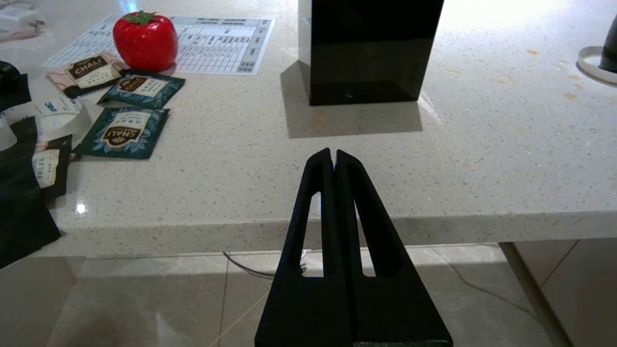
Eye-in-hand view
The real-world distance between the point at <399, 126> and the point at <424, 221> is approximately 13 cm.
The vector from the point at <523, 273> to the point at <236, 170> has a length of 116 cm.
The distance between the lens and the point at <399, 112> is 44 cm.
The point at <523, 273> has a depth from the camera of 117 cm.
